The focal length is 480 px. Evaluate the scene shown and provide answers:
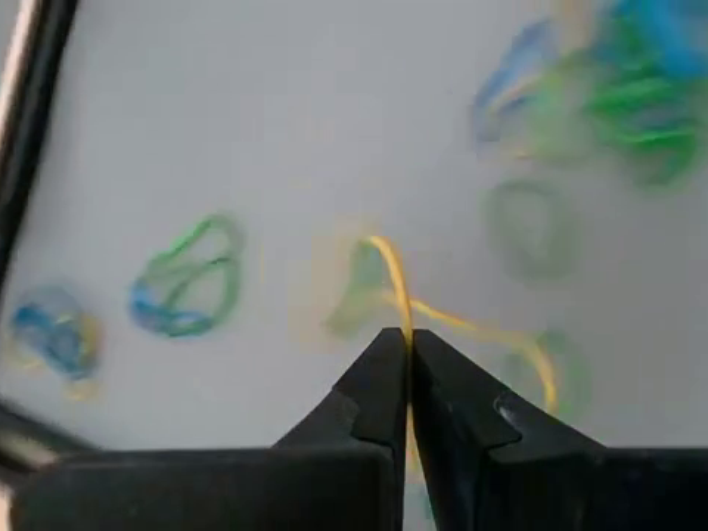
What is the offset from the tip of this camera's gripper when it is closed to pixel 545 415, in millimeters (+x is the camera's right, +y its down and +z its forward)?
(15, 1, -43)

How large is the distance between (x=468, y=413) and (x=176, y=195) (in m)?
0.326

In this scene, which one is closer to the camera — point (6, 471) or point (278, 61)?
point (278, 61)

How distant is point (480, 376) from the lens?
79 mm

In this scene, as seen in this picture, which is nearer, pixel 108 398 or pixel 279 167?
pixel 279 167

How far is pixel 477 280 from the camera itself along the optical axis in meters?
0.329

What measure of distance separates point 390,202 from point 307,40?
0.120 m

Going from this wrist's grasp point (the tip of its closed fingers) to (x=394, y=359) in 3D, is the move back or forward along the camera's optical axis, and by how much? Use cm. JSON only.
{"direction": "back", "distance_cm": 2.2}

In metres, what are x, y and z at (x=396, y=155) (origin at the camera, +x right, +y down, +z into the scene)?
(0.028, -0.074, 0.322)

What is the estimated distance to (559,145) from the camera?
0.305 meters

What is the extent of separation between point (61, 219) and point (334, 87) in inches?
9.09

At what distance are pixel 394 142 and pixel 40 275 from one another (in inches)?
11.58

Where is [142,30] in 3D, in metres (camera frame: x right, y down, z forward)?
(-0.146, -0.163, 0.331)

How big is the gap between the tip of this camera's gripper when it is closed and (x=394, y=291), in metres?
0.231

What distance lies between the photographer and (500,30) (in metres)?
0.299

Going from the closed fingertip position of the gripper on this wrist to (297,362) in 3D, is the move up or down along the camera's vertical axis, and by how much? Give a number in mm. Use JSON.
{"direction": "down", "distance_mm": 52}

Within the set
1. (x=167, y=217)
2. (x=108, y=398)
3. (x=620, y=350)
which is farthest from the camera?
(x=108, y=398)

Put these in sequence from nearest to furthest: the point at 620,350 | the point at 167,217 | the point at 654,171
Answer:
the point at 654,171, the point at 620,350, the point at 167,217

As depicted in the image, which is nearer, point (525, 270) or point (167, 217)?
point (525, 270)

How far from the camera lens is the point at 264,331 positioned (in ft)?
1.176

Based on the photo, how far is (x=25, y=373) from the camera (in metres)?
0.396

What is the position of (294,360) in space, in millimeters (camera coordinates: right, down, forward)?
(-45, 71, 359)

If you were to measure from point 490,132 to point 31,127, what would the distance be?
32.6 centimetres

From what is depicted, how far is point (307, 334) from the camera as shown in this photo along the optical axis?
1.161 ft

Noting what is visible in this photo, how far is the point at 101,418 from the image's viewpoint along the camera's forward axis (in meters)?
0.393

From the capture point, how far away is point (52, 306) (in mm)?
381
